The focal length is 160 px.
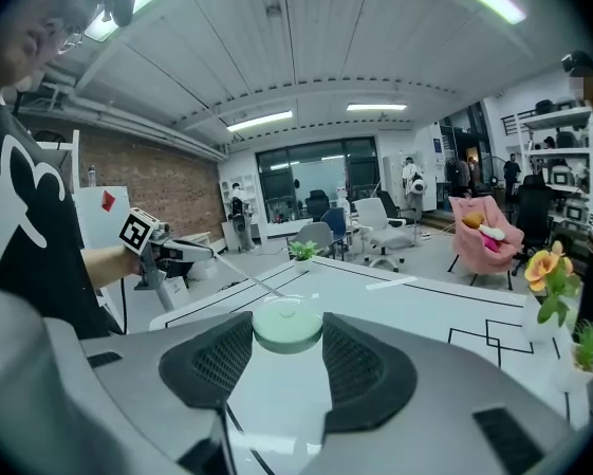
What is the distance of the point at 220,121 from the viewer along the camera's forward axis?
2.614 m

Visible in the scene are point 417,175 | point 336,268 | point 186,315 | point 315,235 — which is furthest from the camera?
point 417,175

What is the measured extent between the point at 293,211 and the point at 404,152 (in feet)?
12.404

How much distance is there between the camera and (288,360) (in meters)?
0.225

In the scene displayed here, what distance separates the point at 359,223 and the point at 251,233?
118.58 inches

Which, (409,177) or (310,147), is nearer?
(409,177)

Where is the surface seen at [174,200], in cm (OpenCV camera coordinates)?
(-229.8, -70.2, 251.4)

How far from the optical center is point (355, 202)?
83.31 inches

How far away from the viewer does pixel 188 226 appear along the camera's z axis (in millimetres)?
2848

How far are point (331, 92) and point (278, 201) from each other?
313.0cm

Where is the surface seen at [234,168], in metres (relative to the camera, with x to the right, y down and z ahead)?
(-1.798, -2.002, 4.206)

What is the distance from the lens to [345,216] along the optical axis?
2136mm

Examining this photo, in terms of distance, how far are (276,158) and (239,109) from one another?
7.252ft

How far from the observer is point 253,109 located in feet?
8.444

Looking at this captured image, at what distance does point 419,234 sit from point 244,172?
15.337 feet

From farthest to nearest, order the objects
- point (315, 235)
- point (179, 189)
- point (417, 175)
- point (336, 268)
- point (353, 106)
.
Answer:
point (417, 175) → point (179, 189) → point (353, 106) → point (315, 235) → point (336, 268)

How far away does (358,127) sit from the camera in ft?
12.734

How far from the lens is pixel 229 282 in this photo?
2.275 meters

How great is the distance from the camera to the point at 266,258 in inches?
123.39

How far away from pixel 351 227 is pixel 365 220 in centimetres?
24.9

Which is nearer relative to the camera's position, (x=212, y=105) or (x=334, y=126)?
(x=212, y=105)

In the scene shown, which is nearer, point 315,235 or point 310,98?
point 315,235

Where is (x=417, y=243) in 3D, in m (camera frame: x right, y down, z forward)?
(2.205, 0.120, 2.549)
